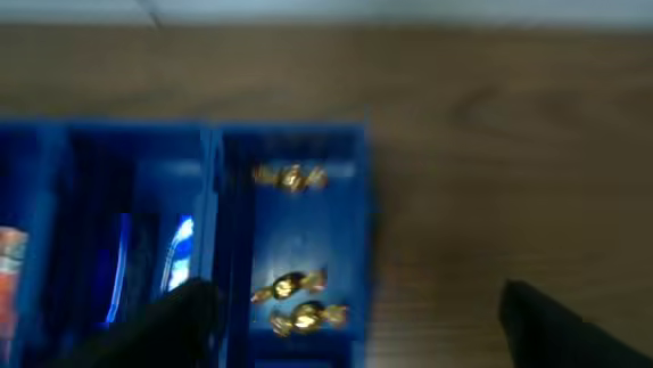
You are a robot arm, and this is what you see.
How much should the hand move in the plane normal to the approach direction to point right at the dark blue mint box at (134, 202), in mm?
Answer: 187 millimetres left and 94 millimetres down
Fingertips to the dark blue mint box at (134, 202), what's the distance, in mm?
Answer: ~272 millimetres
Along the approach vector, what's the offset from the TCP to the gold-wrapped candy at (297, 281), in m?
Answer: ~0.141 metres
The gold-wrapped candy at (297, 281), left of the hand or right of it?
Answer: Left
